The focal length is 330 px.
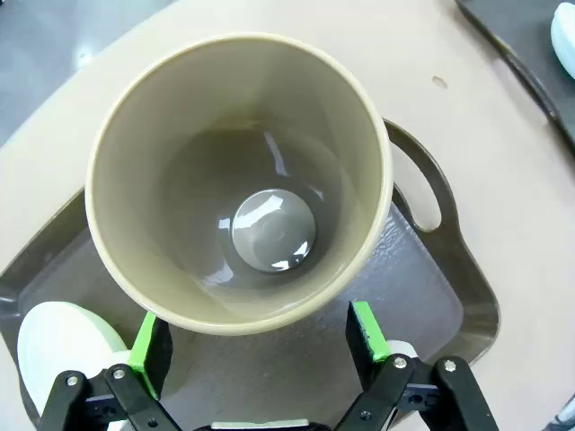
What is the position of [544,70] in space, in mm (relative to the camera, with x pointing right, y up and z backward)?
(294, 169, -247)

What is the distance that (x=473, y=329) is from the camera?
0.215 m

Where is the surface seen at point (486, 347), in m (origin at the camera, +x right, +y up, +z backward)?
(0.154, -0.094, -0.198)

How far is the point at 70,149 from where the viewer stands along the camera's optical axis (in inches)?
10.71

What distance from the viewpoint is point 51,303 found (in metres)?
0.196

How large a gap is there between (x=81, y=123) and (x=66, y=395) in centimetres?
28.5

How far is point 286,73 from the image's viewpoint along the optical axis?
0.103 metres

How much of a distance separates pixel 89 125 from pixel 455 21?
39.1cm

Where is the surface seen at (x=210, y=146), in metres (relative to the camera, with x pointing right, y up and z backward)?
(-0.030, 0.033, -0.136)

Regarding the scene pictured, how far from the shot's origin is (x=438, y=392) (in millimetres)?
87

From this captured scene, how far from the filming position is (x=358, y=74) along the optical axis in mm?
260

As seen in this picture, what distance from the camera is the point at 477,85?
0.829ft

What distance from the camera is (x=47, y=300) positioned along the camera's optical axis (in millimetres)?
252

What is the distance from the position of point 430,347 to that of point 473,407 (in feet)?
0.562

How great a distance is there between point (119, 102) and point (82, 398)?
0.312 ft

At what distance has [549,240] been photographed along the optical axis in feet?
0.757

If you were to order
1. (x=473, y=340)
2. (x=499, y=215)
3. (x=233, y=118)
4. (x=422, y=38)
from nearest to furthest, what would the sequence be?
(x=233, y=118) < (x=473, y=340) < (x=499, y=215) < (x=422, y=38)

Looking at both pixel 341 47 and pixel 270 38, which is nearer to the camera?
pixel 270 38

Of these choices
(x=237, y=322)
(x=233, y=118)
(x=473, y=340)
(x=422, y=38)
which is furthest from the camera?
(x=422, y=38)

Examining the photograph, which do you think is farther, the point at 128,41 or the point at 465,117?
the point at 128,41

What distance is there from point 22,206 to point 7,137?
104 mm

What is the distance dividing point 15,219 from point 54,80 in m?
0.165

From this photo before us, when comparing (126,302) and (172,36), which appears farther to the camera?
(172,36)
